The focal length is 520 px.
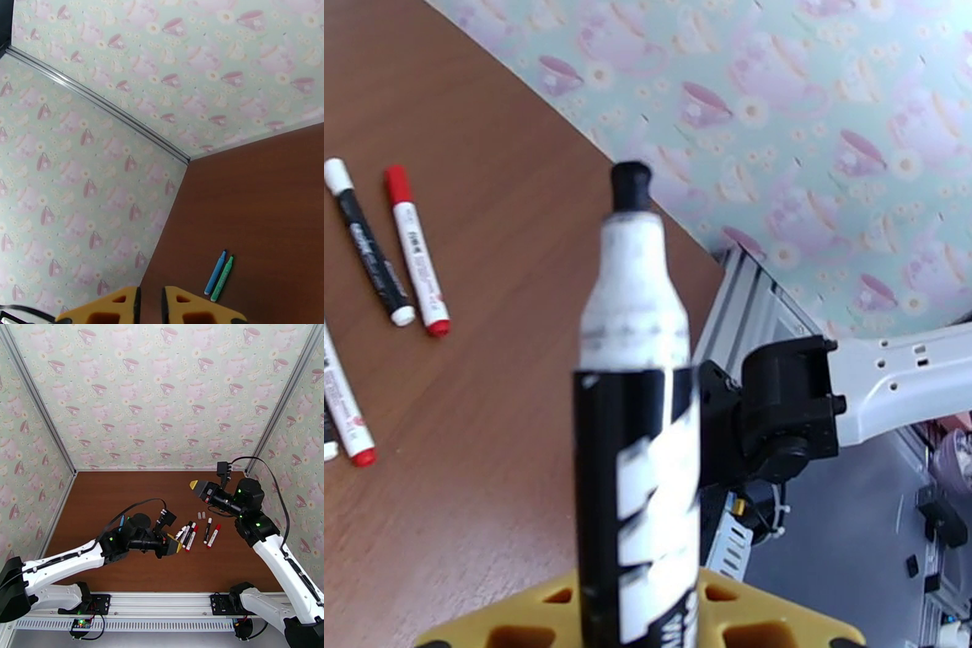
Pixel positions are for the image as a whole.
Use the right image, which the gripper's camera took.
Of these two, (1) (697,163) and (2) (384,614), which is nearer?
(2) (384,614)

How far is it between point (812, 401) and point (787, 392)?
0.68 inches

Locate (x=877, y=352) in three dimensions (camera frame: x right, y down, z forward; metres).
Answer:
(0.151, 0.018, 0.318)

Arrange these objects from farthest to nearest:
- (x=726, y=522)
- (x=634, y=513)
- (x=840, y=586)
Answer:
1. (x=840, y=586)
2. (x=726, y=522)
3. (x=634, y=513)

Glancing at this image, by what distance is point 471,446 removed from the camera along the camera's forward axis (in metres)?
0.314

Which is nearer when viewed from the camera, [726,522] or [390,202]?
[390,202]

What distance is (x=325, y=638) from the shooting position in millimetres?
194

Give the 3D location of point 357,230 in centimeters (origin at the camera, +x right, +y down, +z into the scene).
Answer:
(-20.1, -6.5, 31.2)

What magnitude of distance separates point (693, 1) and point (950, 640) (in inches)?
36.36

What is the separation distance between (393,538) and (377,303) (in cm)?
15.5

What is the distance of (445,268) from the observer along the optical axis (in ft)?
1.190

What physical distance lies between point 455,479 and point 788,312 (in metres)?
0.477

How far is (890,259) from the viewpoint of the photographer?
1.960 ft

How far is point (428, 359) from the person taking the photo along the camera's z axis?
0.322 meters

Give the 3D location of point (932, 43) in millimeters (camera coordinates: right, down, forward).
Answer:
(305, -301, 425)

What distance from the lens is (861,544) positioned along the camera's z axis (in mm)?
526

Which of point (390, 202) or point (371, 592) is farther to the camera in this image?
point (390, 202)

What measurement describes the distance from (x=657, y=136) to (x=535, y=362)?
0.355 metres

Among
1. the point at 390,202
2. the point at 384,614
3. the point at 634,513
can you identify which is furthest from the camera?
the point at 390,202

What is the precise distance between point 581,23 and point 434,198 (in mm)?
318

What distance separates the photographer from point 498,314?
37.6cm

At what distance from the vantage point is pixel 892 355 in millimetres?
312

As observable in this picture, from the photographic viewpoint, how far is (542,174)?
18.92 inches
